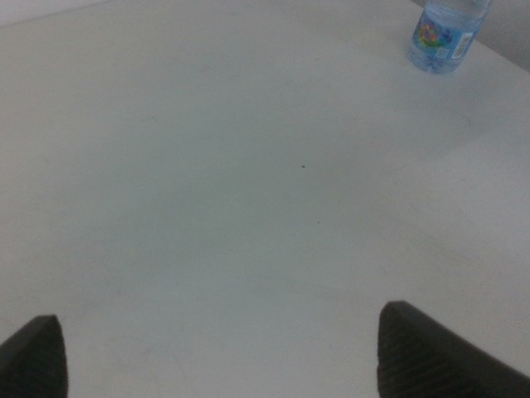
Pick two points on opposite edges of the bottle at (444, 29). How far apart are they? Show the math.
Actual size ≈ 6.1 cm
Edges: (420, 20), (472, 41)
Size in the image = √((472 - 420)² + (41 - 20)²) = 56 px
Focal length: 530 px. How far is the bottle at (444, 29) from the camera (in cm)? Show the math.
Depth = focal length · actual size / size in the image = 530 · 6.1 / 56 = 57.7 cm
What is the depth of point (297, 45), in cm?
65.7
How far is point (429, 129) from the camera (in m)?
0.566
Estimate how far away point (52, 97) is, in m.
0.557
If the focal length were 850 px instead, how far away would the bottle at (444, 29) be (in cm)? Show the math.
Depth = focal length · actual size / size in the image = 850 · 6.1 / 56 = 92.6 cm
